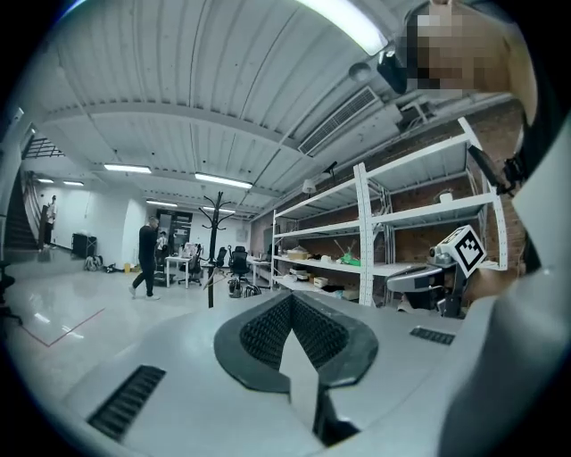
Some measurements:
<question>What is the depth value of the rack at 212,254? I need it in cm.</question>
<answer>123 cm</answer>
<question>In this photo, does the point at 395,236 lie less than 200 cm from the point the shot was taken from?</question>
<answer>Yes</answer>
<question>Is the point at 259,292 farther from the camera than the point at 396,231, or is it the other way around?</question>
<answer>The point at 259,292</answer>
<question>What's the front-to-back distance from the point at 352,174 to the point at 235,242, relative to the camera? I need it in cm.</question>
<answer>444 cm</answer>
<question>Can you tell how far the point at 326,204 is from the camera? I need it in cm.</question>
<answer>203 cm</answer>
